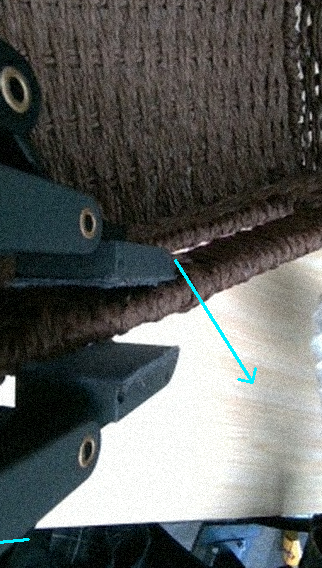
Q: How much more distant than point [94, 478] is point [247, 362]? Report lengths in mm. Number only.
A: 45
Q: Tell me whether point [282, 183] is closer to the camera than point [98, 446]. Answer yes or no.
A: No.
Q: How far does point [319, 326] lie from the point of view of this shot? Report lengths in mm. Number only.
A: 204
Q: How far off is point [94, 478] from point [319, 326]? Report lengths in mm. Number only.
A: 172
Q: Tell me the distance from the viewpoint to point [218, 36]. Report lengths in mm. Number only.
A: 216
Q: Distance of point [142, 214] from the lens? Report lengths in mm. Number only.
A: 213
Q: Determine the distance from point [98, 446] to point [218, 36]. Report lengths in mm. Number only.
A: 234
